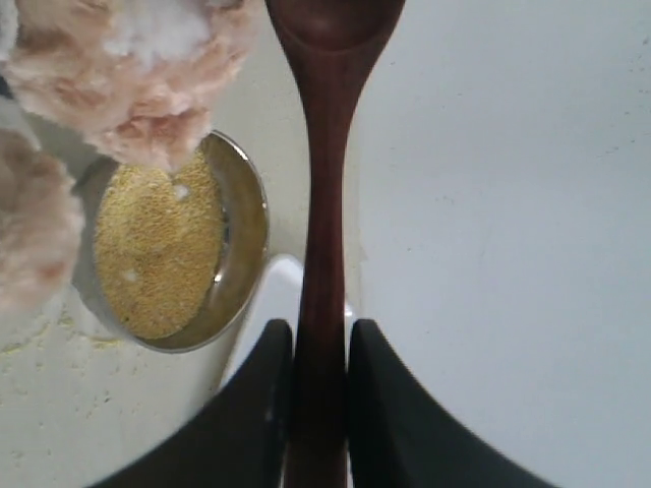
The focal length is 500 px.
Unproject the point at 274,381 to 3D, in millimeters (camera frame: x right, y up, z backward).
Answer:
(-8, -28, -87)

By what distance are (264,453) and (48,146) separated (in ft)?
0.904

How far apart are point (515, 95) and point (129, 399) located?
0.423 metres

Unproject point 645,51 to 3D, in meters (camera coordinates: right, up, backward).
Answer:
(0.266, 0.141, -0.417)

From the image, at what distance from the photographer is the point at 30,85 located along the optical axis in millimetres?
161

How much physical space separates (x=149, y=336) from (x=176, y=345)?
17mm

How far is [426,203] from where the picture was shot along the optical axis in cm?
55.9

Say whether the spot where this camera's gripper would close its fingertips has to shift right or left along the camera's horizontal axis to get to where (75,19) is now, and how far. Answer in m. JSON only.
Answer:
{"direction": "left", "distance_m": 0.074}

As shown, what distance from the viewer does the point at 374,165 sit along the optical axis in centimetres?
58.8

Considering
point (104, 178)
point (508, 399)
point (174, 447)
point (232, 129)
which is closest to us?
point (174, 447)

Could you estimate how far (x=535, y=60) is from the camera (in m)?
0.468

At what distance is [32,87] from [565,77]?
1.436 feet

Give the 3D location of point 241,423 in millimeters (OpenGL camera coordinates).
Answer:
(-12, -30, -74)

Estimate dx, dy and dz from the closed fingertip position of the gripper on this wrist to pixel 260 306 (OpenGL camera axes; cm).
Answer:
(-5.7, -4.6, -34.2)

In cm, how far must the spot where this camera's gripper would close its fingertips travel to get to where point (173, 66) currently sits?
11.9

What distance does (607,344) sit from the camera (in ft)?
1.561

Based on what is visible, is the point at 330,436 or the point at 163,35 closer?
the point at 330,436

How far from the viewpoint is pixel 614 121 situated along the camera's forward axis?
44.0 cm

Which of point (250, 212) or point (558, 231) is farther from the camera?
point (558, 231)

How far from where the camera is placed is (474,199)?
1.727 feet

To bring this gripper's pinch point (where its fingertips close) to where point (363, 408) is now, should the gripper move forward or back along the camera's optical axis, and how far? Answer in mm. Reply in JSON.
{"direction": "back", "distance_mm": 31}

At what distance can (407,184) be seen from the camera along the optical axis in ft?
1.861

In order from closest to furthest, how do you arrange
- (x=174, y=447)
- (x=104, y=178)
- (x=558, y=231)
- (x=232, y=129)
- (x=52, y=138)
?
(x=174, y=447), (x=104, y=178), (x=52, y=138), (x=232, y=129), (x=558, y=231)

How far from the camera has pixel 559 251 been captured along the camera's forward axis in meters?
0.487

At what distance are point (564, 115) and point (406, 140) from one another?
0.524 feet

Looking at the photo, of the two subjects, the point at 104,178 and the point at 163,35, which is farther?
the point at 104,178

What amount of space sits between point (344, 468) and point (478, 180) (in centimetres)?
46.1
